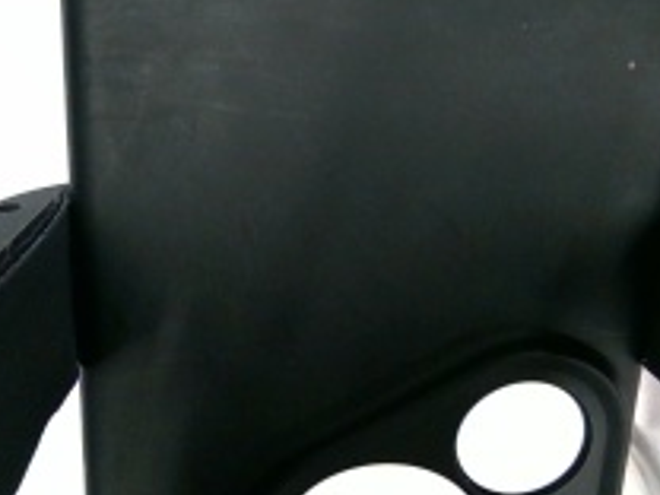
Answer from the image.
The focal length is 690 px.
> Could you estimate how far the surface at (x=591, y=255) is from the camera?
approximately 3.2 inches
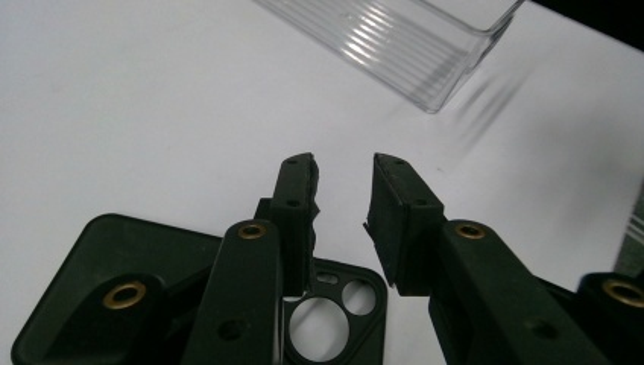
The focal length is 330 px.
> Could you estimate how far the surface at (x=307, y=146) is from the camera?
approximately 8.4 inches
